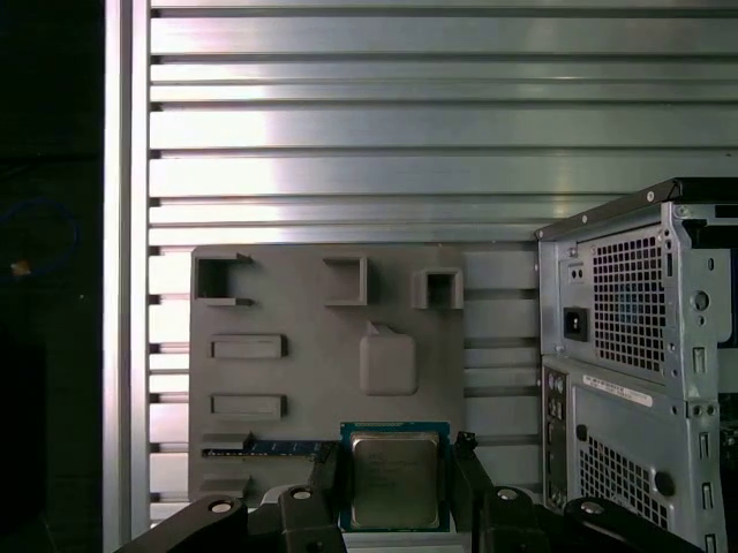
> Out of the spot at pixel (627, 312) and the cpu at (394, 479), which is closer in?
The cpu at (394, 479)
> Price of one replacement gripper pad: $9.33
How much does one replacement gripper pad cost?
One replacement gripper pad costs $9.33.
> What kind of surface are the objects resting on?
A ribbed metal tabletop
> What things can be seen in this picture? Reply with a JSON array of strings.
["black gripper", "CPU", "grey fixture with holders", "memory stick", "metal computer case", "ribbed metal table"]
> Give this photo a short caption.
Robot gripper holding a computer chip
